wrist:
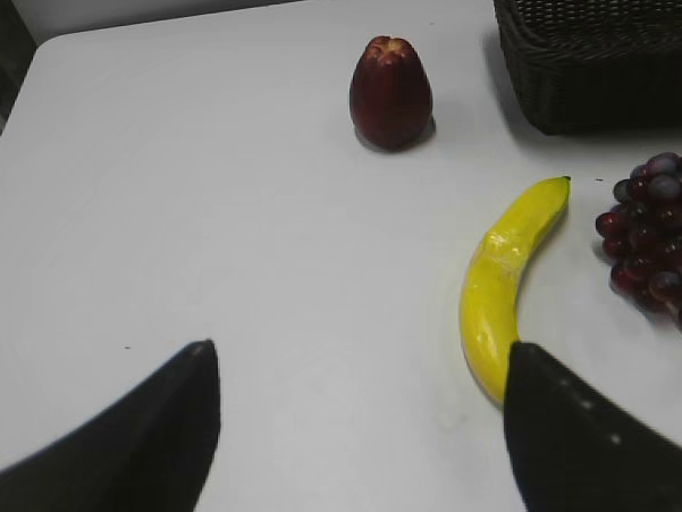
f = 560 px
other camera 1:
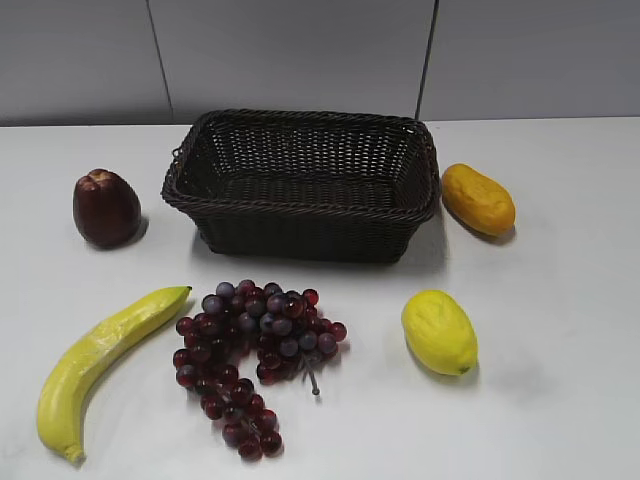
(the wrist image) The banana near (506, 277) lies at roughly 35 centimetres from the camera.
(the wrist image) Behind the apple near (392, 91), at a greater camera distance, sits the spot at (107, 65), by 16 centimetres.
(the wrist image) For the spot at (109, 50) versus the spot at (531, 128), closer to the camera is the spot at (531, 128).
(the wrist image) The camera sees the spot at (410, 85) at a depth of 43 centimetres.
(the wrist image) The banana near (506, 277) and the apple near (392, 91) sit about 17 centimetres from each other.
